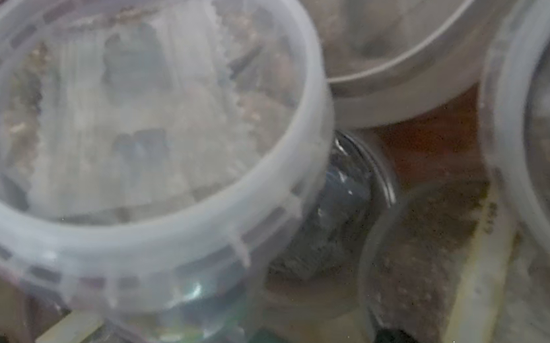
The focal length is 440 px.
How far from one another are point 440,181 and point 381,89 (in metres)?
0.036

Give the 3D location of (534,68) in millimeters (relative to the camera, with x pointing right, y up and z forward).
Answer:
(41, 16, 79)

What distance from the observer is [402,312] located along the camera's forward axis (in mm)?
116

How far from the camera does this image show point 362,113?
0.102m

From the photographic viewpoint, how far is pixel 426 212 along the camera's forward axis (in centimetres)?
12.1

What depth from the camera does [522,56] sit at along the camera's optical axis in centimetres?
7.9

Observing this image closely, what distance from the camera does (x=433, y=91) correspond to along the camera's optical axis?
0.097 m

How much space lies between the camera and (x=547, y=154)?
8.4cm

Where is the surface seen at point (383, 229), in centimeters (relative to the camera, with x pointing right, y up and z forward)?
(2.7, -1.3, 12.6)

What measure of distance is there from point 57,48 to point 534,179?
87mm

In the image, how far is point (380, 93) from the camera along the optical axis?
0.325ft

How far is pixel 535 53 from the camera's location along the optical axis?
0.078 metres

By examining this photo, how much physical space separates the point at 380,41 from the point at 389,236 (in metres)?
0.049

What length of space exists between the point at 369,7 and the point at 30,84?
7.1 cm

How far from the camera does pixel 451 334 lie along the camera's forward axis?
0.110m

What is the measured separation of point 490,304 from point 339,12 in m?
0.066

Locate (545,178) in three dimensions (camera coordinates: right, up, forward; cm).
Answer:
(4.4, 0.0, 8.6)
